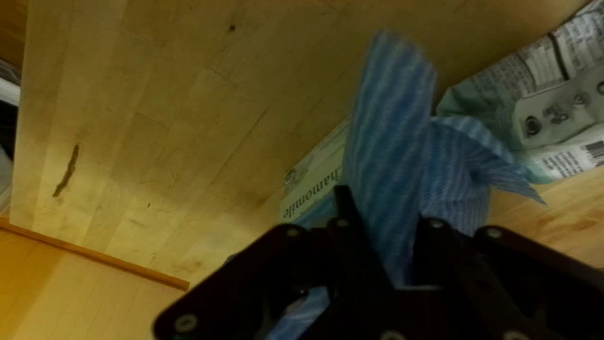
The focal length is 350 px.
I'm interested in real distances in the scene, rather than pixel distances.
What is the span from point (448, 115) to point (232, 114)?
136 millimetres

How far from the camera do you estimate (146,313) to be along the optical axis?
7.570ft

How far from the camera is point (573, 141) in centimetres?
17.3

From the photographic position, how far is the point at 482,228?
0.403 feet

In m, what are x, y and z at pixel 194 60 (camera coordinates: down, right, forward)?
(-0.066, -0.065, 0.204)

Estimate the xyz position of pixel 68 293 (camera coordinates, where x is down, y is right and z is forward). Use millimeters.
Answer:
(744, -1443, 2115)

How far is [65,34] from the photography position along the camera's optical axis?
0.645 feet

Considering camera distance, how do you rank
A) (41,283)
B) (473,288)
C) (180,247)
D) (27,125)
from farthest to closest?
(41,283), (180,247), (27,125), (473,288)

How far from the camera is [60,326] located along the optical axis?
2009mm

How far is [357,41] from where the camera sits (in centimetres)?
19.1

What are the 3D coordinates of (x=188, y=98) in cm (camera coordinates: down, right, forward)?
(-4.7, -7.5, 22.3)

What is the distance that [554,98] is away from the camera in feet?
0.576

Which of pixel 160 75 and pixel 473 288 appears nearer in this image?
pixel 473 288

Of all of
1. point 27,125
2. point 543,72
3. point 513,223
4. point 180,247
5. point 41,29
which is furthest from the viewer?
point 180,247

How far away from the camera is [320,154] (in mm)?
232

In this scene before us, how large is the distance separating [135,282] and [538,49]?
8.743 feet

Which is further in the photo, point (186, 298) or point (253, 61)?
point (253, 61)

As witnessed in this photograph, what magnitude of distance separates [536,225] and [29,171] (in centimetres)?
42.6

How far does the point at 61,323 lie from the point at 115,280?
36.5 cm

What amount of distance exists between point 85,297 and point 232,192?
2406 millimetres

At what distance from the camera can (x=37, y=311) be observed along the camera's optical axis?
1.984 metres

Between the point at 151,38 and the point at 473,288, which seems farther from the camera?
the point at 151,38

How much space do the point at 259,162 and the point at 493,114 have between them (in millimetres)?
157
